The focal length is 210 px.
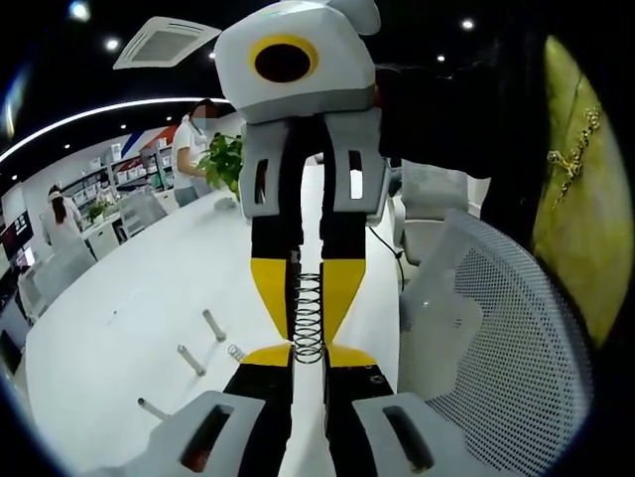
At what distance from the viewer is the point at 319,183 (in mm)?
1143

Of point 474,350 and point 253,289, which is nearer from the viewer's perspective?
point 474,350

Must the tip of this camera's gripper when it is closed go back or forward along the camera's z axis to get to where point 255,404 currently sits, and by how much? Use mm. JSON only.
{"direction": "back", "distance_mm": 64}

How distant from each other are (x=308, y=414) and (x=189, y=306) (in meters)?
0.298

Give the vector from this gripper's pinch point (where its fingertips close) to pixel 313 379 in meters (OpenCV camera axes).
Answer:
(-0.003, 0.098, 0.100)

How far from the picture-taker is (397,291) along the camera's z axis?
33.2 cm

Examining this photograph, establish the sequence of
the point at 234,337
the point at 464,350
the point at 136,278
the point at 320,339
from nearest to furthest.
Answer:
the point at 320,339
the point at 464,350
the point at 234,337
the point at 136,278

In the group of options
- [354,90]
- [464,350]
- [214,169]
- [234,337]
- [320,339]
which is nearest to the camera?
[354,90]

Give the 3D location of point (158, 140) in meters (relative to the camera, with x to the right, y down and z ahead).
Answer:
(-3.932, -2.727, 3.764)

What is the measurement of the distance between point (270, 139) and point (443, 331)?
26.5 centimetres

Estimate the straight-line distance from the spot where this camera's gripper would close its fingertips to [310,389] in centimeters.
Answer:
13.8

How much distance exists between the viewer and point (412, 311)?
277 mm

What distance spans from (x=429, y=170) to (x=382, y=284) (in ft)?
3.541

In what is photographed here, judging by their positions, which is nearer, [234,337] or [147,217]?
[234,337]

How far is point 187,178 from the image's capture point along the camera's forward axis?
127.4cm

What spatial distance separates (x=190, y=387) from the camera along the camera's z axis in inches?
7.86

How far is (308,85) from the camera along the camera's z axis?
0.252ft

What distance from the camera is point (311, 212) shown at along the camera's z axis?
715mm

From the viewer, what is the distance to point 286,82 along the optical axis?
74mm

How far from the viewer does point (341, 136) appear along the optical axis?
10.0 cm

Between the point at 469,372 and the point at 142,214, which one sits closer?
the point at 469,372

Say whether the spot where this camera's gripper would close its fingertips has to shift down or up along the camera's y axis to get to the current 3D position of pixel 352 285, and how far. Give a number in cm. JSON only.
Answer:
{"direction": "up", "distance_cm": 4.1}

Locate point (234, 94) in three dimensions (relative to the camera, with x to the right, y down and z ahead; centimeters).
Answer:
(-3.8, -7.5, 7.8)

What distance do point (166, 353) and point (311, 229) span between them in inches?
18.52

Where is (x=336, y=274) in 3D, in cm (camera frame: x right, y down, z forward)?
(1.1, 1.3, 9.8)

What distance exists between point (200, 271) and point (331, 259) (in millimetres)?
456

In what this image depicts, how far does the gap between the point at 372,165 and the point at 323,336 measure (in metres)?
0.090
